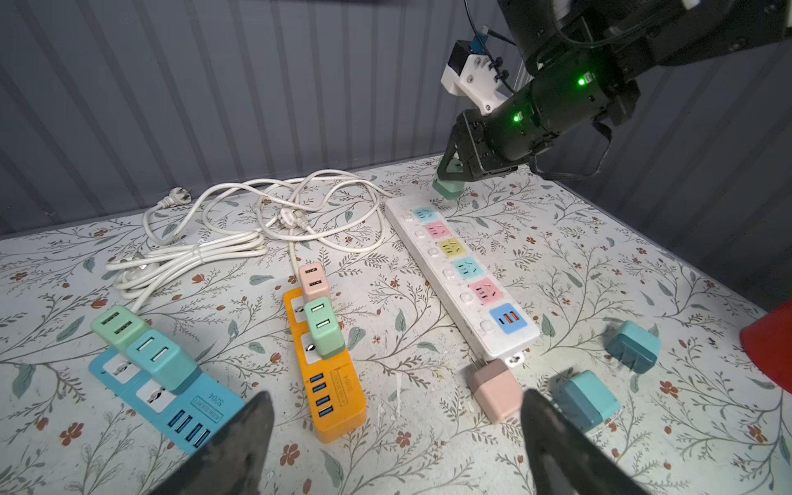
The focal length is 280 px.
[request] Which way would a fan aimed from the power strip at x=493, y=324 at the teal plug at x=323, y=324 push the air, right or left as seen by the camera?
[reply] left
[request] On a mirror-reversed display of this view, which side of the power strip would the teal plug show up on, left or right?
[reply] right
